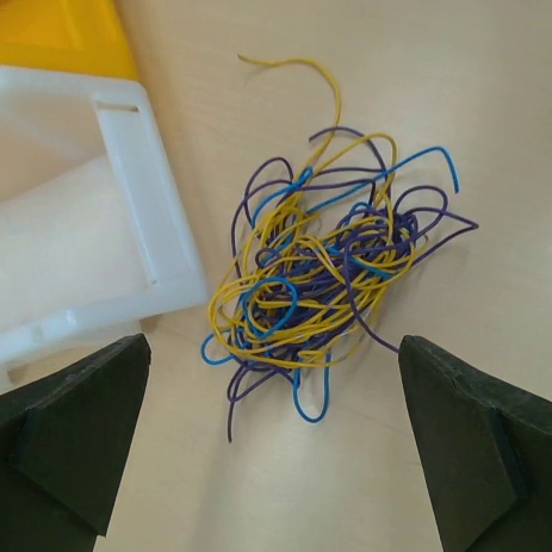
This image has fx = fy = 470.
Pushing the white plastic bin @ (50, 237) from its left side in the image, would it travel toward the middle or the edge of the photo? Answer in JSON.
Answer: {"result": "the middle"}
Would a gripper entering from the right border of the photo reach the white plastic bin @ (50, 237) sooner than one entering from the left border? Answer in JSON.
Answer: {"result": "no"}
